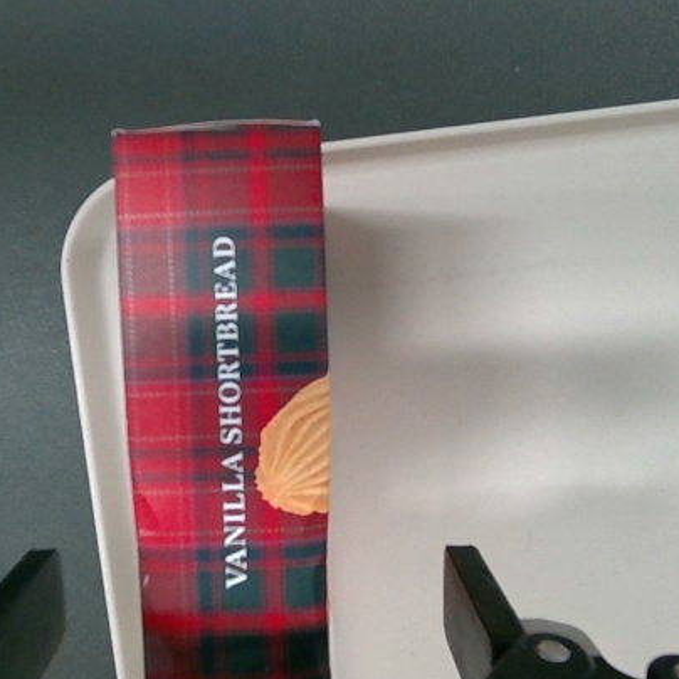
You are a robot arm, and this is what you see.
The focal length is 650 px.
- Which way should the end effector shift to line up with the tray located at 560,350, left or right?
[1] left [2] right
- 2
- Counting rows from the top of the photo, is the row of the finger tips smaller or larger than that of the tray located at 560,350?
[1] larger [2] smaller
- 1
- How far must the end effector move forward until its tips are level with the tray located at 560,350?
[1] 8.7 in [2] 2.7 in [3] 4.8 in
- 2
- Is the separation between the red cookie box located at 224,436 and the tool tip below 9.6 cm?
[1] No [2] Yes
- 2
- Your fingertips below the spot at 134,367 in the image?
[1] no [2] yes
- 2
